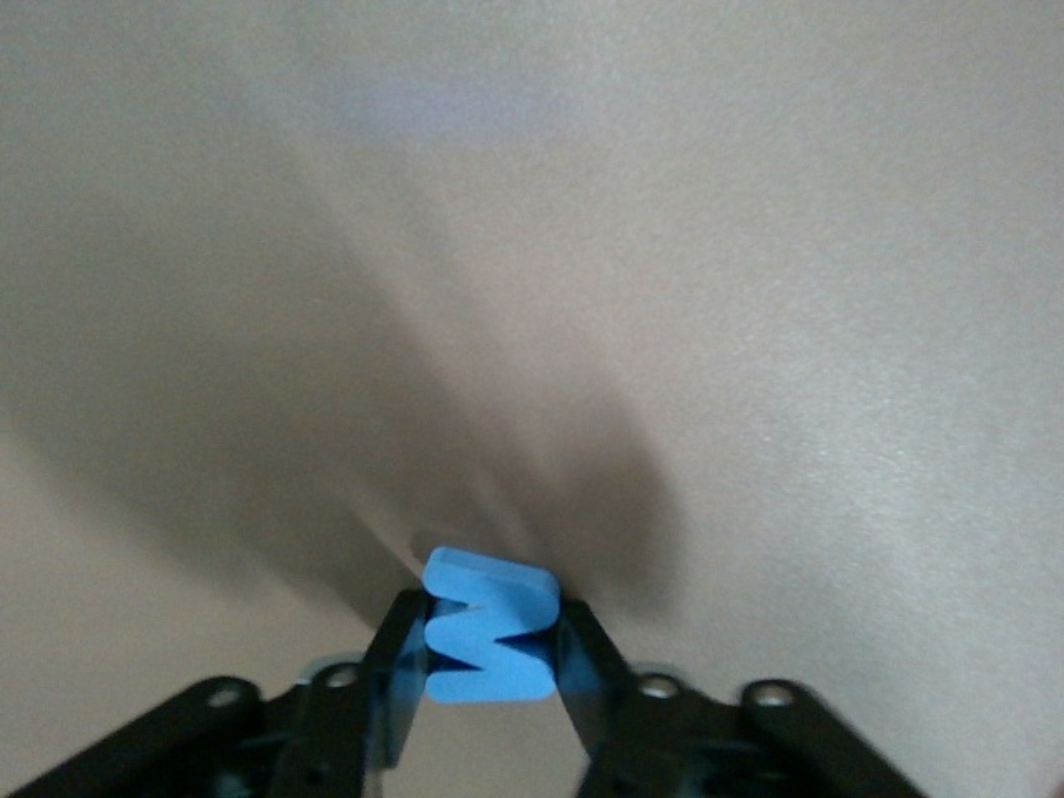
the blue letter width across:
3.0 cm
